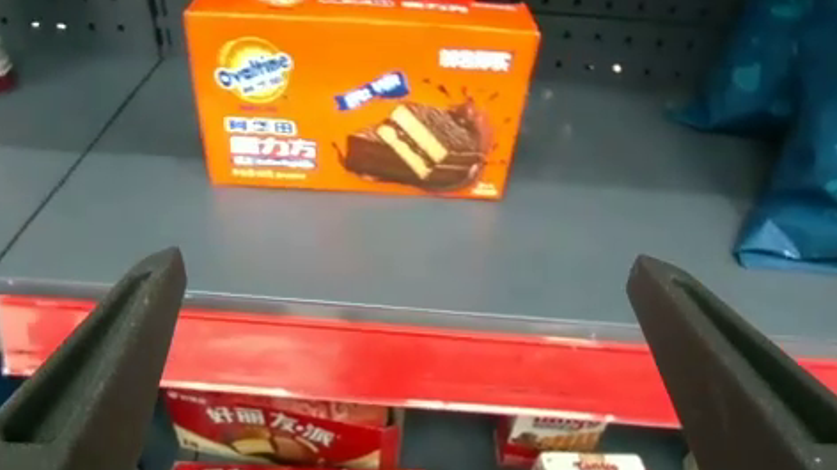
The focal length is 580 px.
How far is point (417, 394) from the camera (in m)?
0.288
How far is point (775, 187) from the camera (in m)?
0.337
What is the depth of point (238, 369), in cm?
28.7
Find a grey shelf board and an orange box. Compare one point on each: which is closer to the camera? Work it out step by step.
Grey shelf board: at (633, 187), depth ≈ 38.1 cm
Orange box: at (362, 91), depth ≈ 31.2 cm
Depths: 31.2 < 38.1
Closer to the camera: orange box
